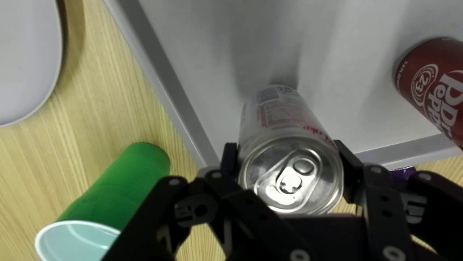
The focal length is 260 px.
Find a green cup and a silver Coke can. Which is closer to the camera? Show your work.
Green cup: at (119, 185), depth ≈ 22.8 cm
Silver Coke can: at (284, 112), depth ≈ 15.7 cm
Comparison: 15.7 < 22.8
Closer to the camera: silver Coke can
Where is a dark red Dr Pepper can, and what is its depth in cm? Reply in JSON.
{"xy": [433, 86], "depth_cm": 18.3}
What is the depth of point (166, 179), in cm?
11.7
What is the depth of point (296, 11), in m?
0.212
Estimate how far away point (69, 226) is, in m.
0.235
